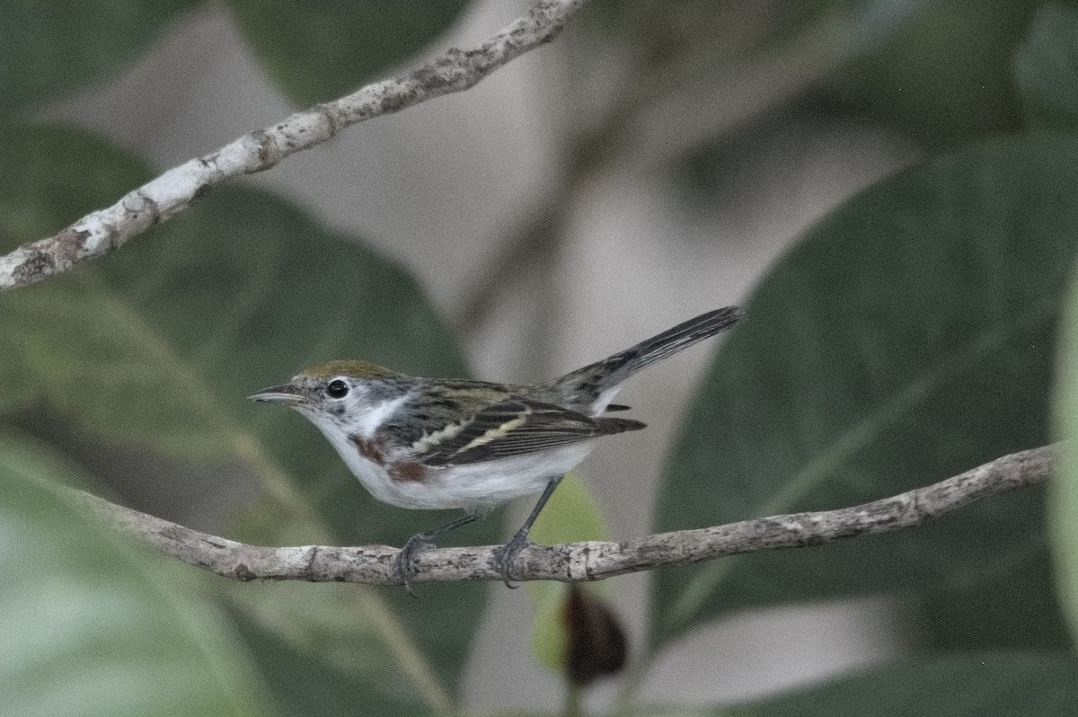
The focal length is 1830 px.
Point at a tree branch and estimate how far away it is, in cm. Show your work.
Position in the image: (587, 551)
Opposite edges: (90, 506), (1047, 475)
Span in pixels = sqrt((1047 - 90)^2 + (506 - 475)^2) = 958 px
Actual span: about 19.2 cm
Depth = focal length * actual span / span in pixels = 1830 * 19.2 / 958 = 36.7 cm
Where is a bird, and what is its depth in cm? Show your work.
Position in the image: (473, 431)
Opposite edges: (249, 397), (740, 314)
Span in pixels = sqrt((740 - 249)^2 + (397 - 314)^2) = 498 px
Actual span: about 12.9 cm
Depth = focal length * actual span / span in pixels = 1830 * 12.9 / 498 = 47.4 cm
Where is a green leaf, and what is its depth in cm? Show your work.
Position in the image: (550, 594)
Opposite edges: (543, 665), (576, 475)
Span in pixels = sqrt((576 - 543)^2 + (665 - 475)^2) = 193 px
Actual span: about 4.4 cm
Depth = focal length * actual span / span in pixels = 1830 * 4.4 / 193 = 41.7 cm
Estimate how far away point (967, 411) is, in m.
0.457
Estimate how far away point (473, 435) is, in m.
0.481
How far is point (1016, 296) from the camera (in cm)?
45.0
